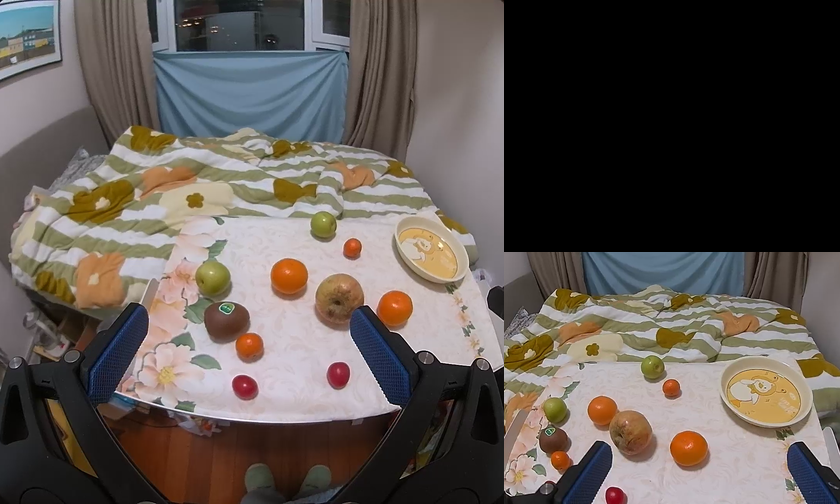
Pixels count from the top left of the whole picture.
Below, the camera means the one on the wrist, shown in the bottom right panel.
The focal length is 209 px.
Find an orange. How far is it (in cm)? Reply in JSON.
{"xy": [688, 448], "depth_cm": 30.4}
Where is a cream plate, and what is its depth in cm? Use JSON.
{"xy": [766, 391], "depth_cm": 43.6}
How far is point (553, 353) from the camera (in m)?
0.88
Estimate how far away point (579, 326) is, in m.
0.93
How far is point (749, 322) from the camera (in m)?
1.01
